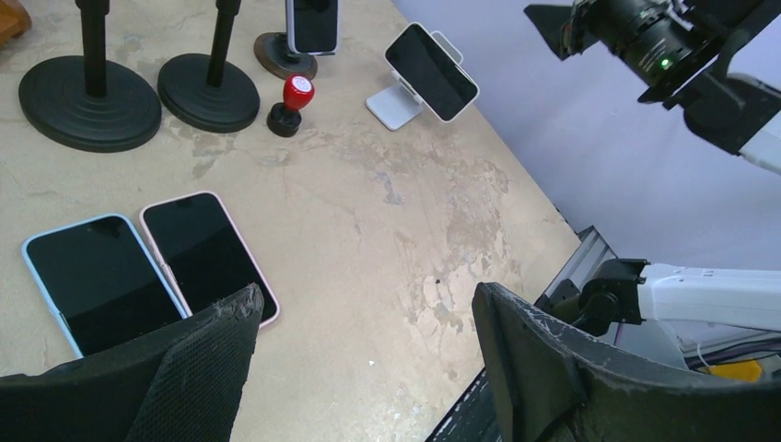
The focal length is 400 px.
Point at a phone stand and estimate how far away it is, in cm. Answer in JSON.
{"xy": [90, 103], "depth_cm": 37.4}
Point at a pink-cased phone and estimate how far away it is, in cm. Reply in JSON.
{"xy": [204, 192], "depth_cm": 39.9}
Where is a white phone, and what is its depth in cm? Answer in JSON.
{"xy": [313, 31], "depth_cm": 51.7}
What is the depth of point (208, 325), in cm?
10.4
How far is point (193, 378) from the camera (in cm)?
9.6
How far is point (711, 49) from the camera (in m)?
0.334
